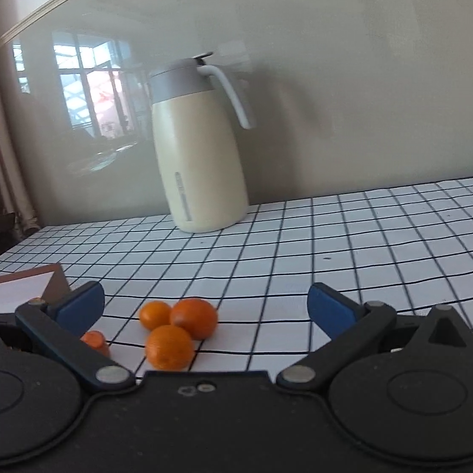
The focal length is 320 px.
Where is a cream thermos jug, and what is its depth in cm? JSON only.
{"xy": [196, 150], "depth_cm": 46.2}
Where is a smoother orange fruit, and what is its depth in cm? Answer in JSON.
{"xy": [154, 315], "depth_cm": 28.4}
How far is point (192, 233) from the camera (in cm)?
51.4
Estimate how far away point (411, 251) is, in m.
0.303
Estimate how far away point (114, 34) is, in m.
0.569
